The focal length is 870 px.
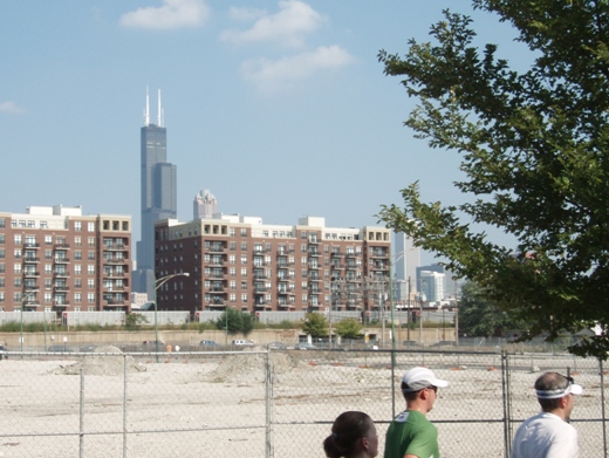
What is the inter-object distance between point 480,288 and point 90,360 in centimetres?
4275

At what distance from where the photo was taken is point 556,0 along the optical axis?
1017cm

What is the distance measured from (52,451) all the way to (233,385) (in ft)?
72.8

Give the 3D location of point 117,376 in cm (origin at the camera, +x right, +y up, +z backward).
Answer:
(-1036, -818, -4815)

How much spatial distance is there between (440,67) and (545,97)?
133 centimetres

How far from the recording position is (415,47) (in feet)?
36.5

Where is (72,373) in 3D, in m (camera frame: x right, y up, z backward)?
(-13.72, -8.50, -51.19)

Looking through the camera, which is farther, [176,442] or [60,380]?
[60,380]

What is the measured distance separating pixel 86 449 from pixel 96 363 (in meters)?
31.7

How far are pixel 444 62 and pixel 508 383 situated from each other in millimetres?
5178

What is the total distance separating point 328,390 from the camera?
37.9m

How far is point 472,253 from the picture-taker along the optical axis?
9.59 metres

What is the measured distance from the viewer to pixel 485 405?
31.0 metres

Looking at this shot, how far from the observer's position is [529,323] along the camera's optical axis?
10.4 meters

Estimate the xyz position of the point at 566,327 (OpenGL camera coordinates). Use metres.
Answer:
(2.95, -1.11, -9.94)

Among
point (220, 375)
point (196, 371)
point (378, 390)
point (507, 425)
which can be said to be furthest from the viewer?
point (196, 371)

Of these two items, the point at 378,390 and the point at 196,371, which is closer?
the point at 378,390

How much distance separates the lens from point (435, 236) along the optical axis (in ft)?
32.5

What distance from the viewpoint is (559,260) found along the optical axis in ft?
32.9

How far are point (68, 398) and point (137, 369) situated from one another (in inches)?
601

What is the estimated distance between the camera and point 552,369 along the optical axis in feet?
134

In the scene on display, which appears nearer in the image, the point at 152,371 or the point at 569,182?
the point at 569,182

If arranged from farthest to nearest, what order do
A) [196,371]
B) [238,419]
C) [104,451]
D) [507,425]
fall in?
[196,371], [238,419], [104,451], [507,425]
